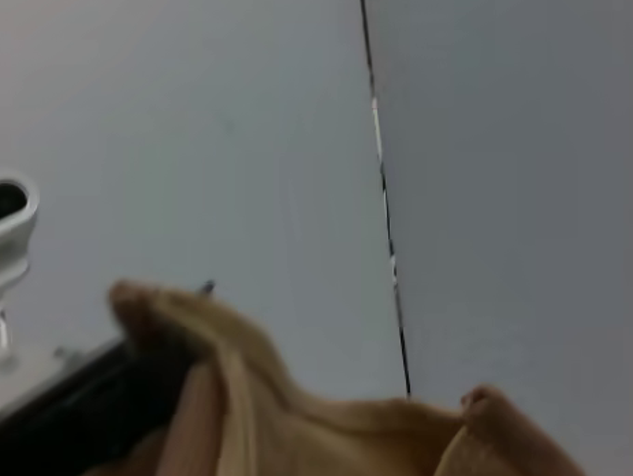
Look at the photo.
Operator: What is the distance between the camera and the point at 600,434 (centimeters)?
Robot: 66.2
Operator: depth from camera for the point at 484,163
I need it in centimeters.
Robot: 75.2
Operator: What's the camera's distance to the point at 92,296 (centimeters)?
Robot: 78.5
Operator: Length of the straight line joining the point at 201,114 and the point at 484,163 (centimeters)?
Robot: 28.3
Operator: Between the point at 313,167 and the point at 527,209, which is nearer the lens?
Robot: point at 527,209
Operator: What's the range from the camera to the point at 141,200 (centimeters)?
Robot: 80.3
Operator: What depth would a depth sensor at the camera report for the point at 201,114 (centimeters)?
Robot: 82.7
